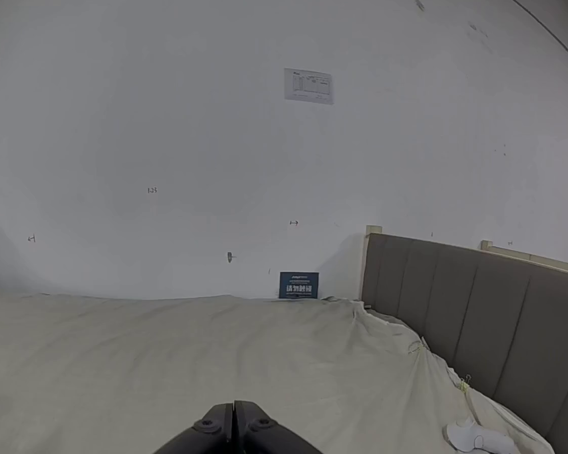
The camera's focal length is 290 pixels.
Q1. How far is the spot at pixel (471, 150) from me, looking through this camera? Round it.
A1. 1.4m, roughly.

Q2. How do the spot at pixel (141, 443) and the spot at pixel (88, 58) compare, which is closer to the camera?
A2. That's the spot at pixel (141, 443).

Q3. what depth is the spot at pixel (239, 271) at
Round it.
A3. The depth is 1.2m.

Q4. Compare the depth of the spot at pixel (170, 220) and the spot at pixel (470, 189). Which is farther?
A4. I'd go with the spot at pixel (470, 189).

